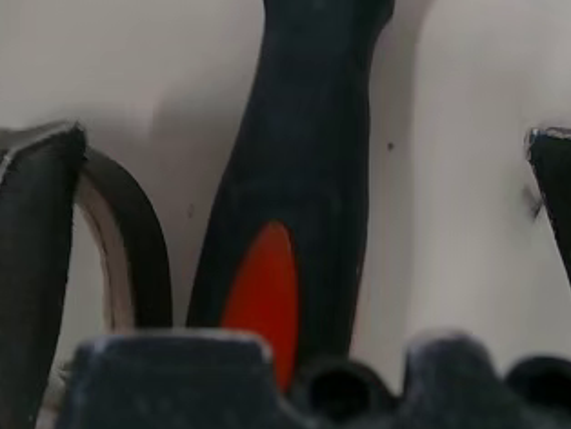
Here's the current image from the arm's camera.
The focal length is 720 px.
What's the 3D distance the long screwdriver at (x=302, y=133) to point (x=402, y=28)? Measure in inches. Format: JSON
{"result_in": 1.0}
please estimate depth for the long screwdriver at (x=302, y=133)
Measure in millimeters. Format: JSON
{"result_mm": 110}
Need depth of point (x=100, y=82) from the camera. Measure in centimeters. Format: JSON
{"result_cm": 12.4}
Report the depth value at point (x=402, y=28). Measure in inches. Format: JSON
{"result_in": 4.6}
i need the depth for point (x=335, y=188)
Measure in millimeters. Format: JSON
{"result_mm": 110}
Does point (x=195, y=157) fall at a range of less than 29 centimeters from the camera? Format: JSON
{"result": true}
